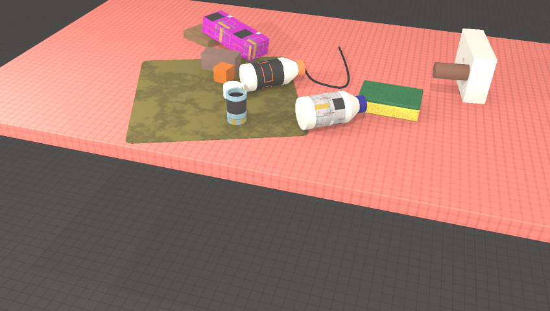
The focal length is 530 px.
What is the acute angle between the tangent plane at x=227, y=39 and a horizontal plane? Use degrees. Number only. 90
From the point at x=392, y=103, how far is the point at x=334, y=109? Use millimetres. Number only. 114
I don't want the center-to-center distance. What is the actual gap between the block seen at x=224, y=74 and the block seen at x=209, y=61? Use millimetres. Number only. 11
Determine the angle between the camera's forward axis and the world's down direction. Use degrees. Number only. 54
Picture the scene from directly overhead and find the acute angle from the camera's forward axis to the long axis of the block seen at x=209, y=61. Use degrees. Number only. 74
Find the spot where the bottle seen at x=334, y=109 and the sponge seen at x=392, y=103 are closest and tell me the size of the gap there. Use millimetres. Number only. 5
